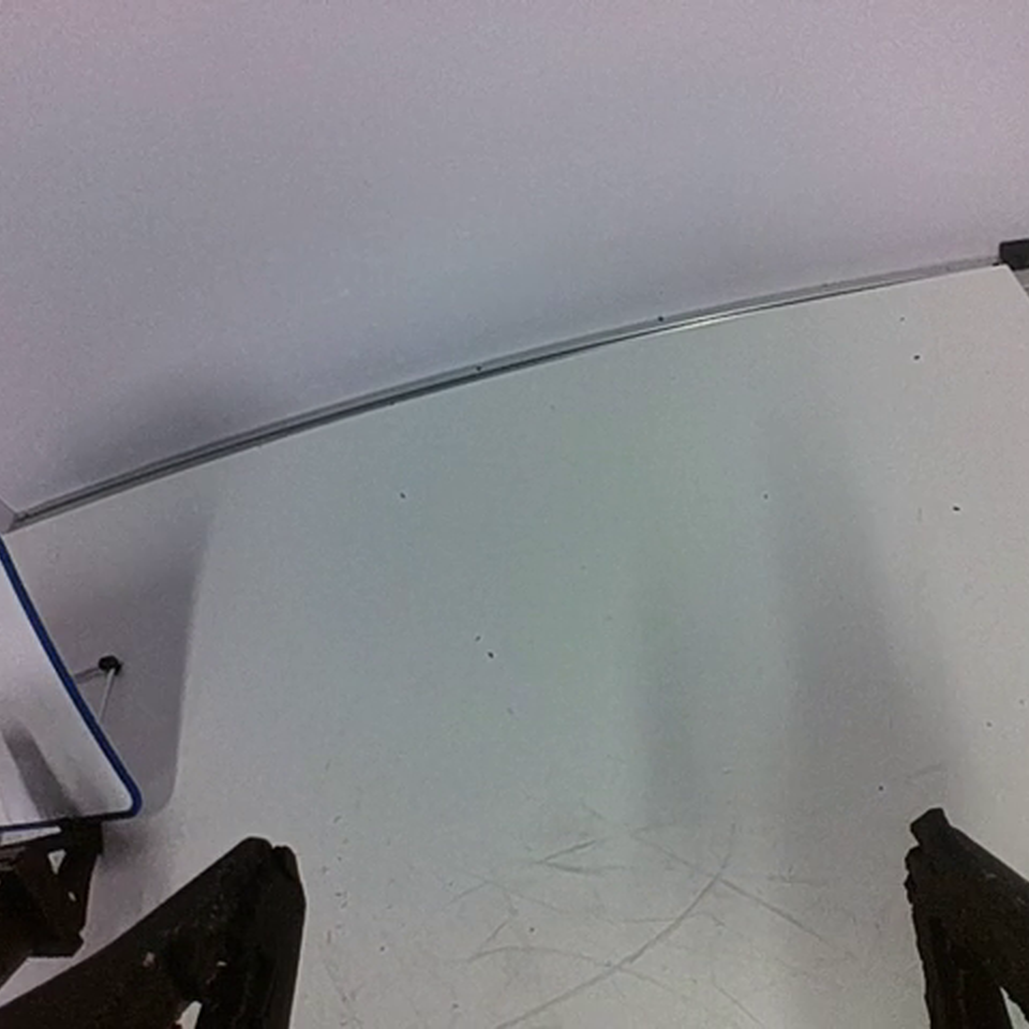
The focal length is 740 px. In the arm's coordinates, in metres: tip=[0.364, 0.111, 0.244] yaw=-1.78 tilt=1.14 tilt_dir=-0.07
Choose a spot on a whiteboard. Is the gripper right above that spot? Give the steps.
Whiteboard: pixel (597, 659)
Where the gripper would land: (766, 958)
Gap right in the image ≈ -0.076 m
Gap up in the image ≈ 0.166 m
Image right, in the arm's axes = (cos(yaw), sin(yaw)) = (cos(-1.78), sin(-1.78)) = (-0.208, -0.978)
Image up, in the arm's axes = (-sin(yaw), cos(yaw)) = (0.978, -0.208)
Move = gap right × image right + gap up × image up = -0.076 × (-0.208, -0.978) + 0.166 × (0.978, -0.208) = (0.178, 0.040) m
Target = tip + move = (0.364, 0.111) + (0.178, 0.040) = (0.542, 0.151) m
Distance to move = √(0.178² + 0.040²) = 0.182 m
Lined up (within 0.02 m)? 0.182 ≥ 0.02, so no
